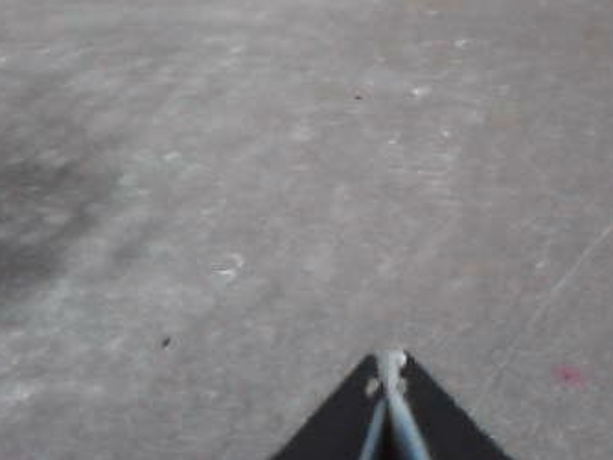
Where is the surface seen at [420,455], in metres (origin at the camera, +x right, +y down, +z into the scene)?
(0.013, 0.026, 0.094)

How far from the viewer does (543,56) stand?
53.9cm

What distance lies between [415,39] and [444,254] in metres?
0.272

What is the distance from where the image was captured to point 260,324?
0.345 m

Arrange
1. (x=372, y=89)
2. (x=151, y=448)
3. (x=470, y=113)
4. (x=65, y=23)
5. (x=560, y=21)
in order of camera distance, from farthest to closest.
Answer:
(x=65, y=23) → (x=560, y=21) → (x=372, y=89) → (x=470, y=113) → (x=151, y=448)

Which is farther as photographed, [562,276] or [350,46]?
[350,46]

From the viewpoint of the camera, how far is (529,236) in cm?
36.9

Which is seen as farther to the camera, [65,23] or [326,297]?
[65,23]

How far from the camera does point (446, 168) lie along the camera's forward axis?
0.432 m

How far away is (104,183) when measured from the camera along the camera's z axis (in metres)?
0.466

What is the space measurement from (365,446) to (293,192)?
0.337 metres

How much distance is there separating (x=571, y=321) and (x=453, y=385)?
0.189ft

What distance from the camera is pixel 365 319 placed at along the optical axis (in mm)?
338

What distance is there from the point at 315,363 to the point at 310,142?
0.187 meters

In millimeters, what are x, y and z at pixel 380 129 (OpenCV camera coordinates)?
(43, -59, 480)

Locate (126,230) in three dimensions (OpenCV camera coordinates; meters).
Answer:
(-0.088, 0.000, 0.421)

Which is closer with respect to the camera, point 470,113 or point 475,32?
point 470,113

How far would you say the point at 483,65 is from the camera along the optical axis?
1.771 feet

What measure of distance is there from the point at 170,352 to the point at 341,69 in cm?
28.9

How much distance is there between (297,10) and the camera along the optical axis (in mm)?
682

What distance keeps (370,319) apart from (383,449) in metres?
0.227

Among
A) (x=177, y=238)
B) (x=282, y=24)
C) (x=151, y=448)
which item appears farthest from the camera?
(x=282, y=24)

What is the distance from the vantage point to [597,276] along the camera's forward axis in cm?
33.8
